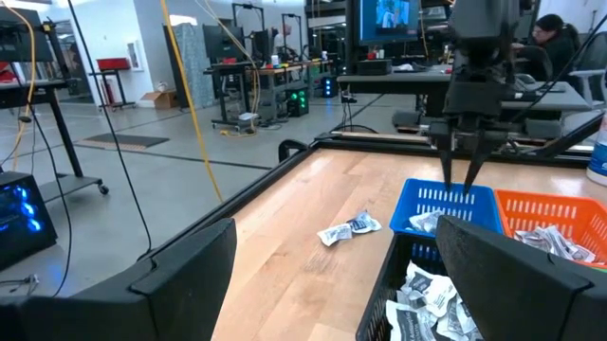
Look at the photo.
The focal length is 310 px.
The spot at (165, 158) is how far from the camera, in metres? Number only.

2.935

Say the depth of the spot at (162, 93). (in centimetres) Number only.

460.5

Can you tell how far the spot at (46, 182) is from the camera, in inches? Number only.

96.3

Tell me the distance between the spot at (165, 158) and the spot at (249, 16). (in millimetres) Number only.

2554

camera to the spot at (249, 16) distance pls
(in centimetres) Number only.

431.3

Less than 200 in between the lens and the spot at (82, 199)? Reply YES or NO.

YES

